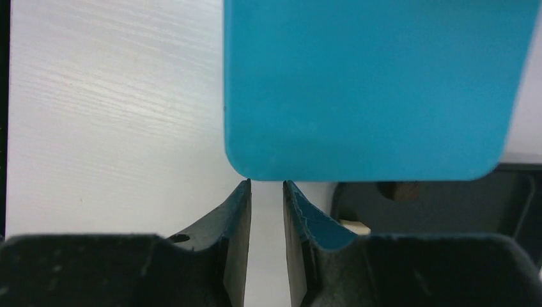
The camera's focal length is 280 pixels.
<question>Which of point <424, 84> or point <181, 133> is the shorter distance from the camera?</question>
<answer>Point <424, 84>.</answer>
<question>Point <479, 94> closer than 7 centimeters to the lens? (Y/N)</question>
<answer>N.</answer>
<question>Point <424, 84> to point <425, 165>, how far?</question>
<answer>Approx. 5 centimeters.</answer>
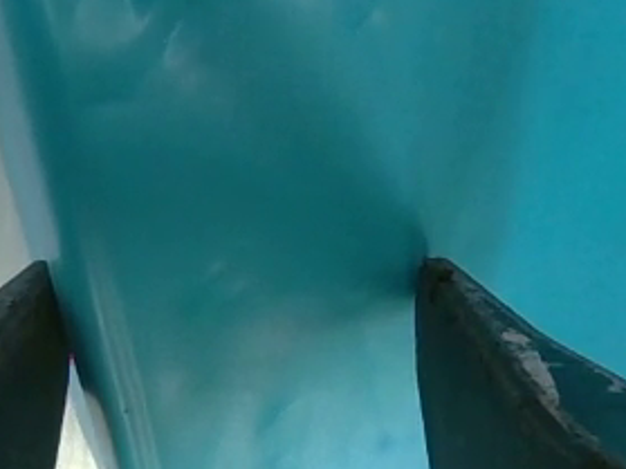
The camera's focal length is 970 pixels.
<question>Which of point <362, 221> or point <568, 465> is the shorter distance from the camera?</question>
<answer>Point <568, 465>.</answer>
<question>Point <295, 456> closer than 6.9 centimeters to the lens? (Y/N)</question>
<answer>N.</answer>
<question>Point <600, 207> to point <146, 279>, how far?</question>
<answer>Approx. 8 centimeters.</answer>
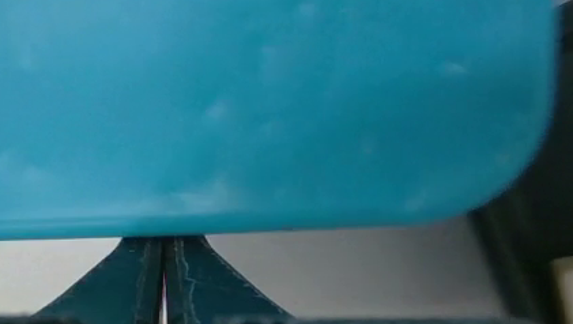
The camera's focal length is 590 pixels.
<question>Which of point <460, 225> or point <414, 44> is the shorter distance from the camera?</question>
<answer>Point <414, 44>.</answer>
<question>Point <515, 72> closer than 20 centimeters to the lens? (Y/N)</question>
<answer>Y.</answer>
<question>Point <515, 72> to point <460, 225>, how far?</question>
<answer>Approx. 8 centimeters.</answer>
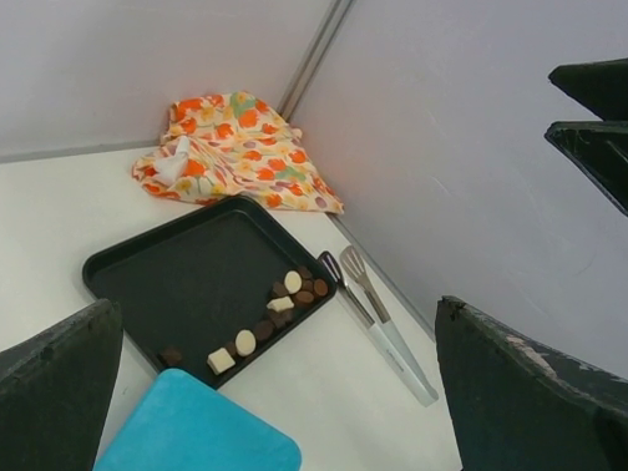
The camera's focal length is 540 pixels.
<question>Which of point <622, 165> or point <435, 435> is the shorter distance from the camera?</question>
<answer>Point <622, 165>.</answer>
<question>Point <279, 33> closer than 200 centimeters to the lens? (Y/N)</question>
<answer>Y.</answer>
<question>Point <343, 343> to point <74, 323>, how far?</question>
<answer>Approx. 73 centimeters.</answer>
